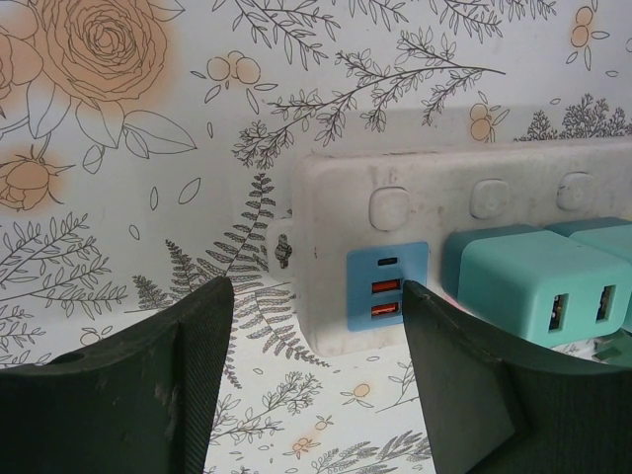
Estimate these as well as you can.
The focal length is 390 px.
Which of the teal plug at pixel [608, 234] or the blue USB block at pixel [378, 271] would come nearer the other if slid leftward in the camera's view? the teal plug
To crop away whatever lies beyond the teal plug, on the side opposite the blue USB block at pixel [378, 271], which edge of the image would you trim, right or left? right
Suppose a robot must pull the white power strip, not push it, so it lines up with the image centre. Which side of the white power strip should the gripper hold, right or left? left
